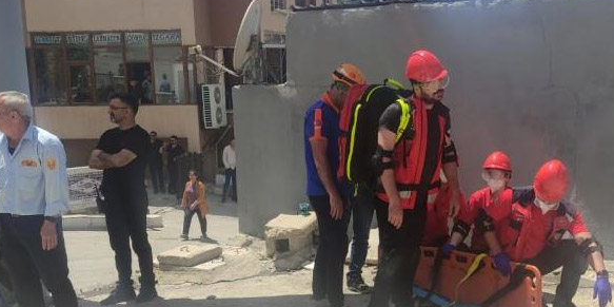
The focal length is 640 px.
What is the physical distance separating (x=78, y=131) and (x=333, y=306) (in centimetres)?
1638

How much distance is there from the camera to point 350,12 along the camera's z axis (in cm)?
608

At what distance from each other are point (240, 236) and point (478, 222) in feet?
12.7

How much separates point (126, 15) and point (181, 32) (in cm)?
160

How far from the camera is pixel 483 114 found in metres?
5.43

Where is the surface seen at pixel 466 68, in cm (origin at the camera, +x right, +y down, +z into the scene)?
(139, -75, 549)

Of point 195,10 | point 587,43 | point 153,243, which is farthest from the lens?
point 195,10

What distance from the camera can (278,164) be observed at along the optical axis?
6907 millimetres

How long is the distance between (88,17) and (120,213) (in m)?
15.0

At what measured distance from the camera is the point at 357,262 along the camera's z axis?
4848 millimetres

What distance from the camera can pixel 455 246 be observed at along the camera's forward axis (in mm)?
4099

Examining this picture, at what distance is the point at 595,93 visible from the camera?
496 centimetres

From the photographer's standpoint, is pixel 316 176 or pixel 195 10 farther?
pixel 195 10

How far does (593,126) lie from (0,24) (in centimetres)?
468

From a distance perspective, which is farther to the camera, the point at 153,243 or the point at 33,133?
the point at 153,243

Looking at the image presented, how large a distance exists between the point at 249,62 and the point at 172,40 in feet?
36.3

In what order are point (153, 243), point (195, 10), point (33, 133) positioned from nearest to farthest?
point (33, 133)
point (153, 243)
point (195, 10)

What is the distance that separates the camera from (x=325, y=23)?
6221 mm

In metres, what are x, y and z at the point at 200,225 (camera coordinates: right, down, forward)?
(-1.96, 1.34, 12.05)

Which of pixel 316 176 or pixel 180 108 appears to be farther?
pixel 180 108

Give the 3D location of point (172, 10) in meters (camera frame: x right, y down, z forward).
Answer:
(-3.72, -3.98, 18.25)

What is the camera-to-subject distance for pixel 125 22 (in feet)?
60.7

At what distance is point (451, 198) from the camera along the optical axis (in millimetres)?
4144
